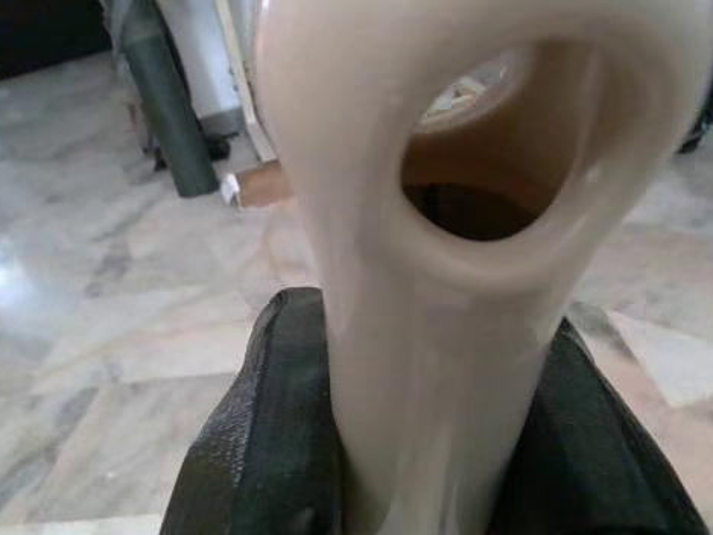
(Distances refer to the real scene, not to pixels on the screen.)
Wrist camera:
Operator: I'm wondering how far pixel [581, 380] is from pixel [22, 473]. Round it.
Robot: 124 cm.
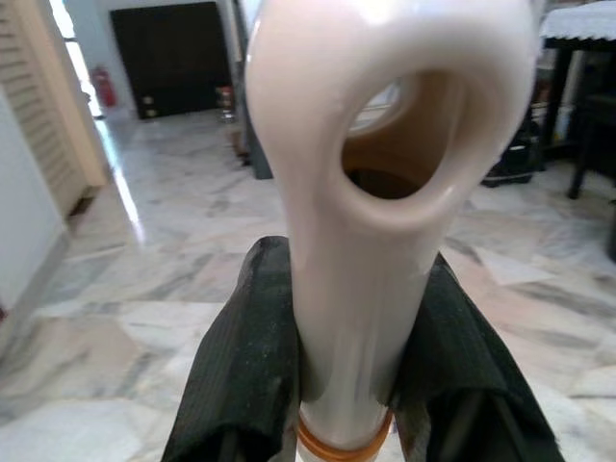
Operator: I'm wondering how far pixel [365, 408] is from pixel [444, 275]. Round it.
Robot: 3 cm.
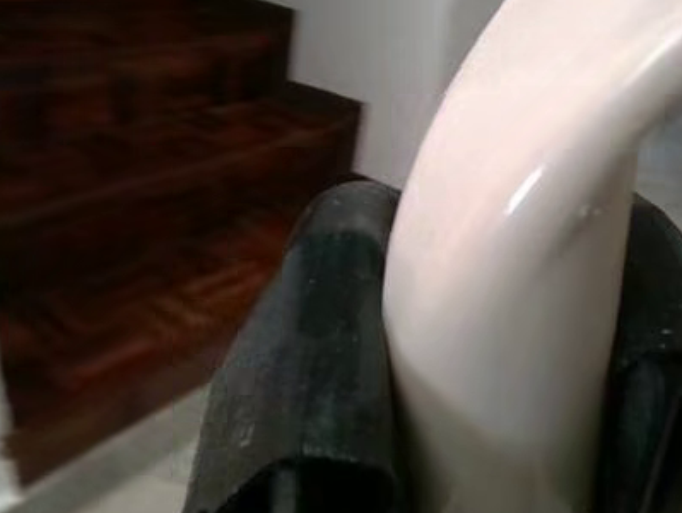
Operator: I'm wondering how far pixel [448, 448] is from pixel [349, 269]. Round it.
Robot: 2 cm.
